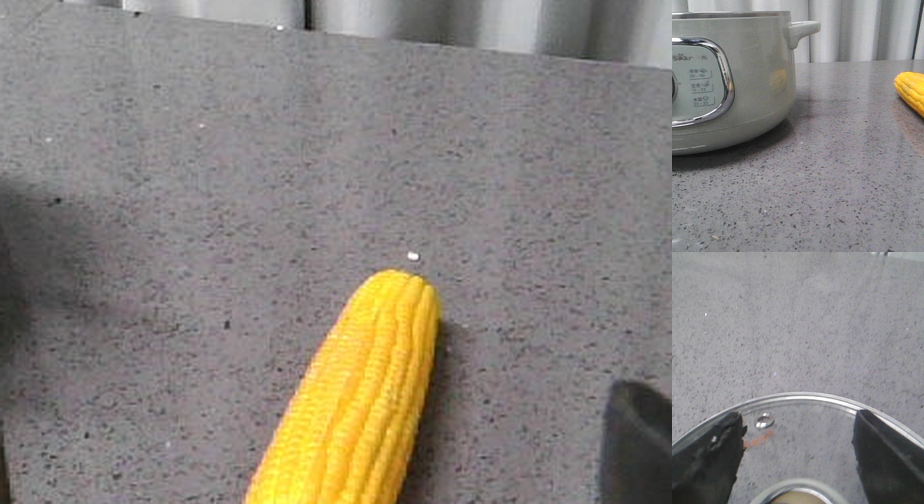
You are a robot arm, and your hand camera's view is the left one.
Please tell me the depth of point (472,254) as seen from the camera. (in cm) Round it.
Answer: Approx. 52 cm.
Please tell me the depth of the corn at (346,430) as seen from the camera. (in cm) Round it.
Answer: Approx. 36 cm.
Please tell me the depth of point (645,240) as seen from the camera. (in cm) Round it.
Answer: Approx. 53 cm.
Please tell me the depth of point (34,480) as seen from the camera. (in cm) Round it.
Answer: Approx. 40 cm.
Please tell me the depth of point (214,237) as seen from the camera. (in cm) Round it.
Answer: Approx. 53 cm.
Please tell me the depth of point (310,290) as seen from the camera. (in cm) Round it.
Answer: Approx. 49 cm.
